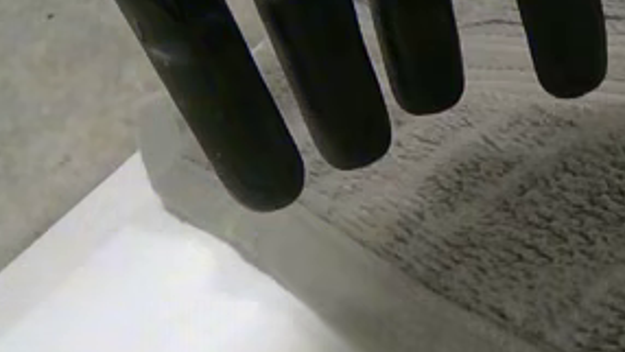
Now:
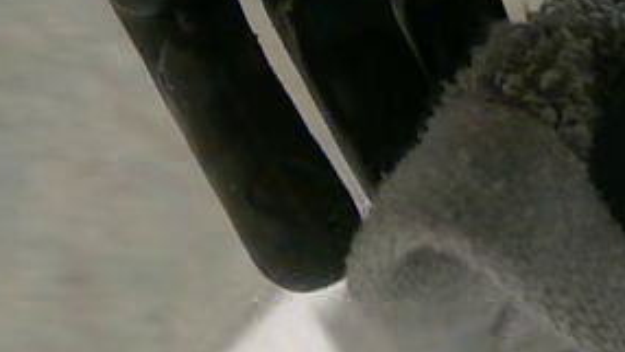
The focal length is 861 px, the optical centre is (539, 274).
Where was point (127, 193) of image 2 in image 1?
out of view
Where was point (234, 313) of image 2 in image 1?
[42, 202]
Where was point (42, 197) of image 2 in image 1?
out of view
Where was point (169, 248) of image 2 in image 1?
out of view
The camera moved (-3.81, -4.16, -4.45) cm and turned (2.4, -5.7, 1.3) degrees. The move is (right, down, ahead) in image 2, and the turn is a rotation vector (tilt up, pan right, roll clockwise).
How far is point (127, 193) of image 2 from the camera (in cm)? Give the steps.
Match in image 1: out of view, so can't triangulate
Depth ~ 53.9 cm
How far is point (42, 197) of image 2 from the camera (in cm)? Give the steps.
Match in image 1: out of view, so can't triangulate
Depth ~ 51.4 cm
